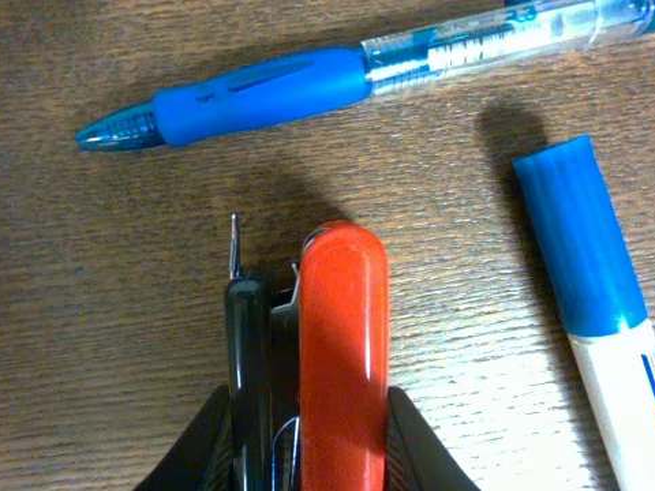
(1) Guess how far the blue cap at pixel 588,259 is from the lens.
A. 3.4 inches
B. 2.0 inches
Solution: A.
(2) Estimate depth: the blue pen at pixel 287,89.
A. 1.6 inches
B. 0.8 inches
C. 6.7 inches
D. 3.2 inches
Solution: D.
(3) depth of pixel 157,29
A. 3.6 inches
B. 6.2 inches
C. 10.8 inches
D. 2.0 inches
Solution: A.
